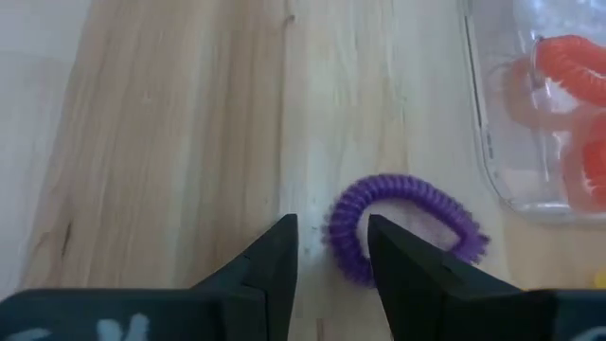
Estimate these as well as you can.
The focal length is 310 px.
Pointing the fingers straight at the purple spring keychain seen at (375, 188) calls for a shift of 0.015 m right and 0.011 m up.
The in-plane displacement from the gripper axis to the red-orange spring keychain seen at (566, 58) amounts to 0.121 m right and 0.056 m up.
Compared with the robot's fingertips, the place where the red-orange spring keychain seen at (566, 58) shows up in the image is higher.
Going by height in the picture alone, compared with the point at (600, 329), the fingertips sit higher.
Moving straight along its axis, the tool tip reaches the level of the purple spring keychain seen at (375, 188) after 0.007 m.
